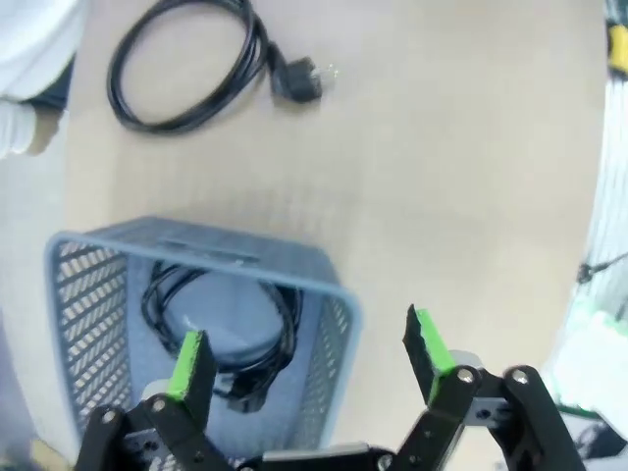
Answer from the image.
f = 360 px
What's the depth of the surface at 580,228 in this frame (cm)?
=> 33.6
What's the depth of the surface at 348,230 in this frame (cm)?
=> 33.1
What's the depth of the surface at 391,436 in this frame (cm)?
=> 39.3
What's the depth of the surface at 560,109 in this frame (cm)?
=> 30.5
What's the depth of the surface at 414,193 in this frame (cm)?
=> 32.4
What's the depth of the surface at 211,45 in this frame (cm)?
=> 28.6
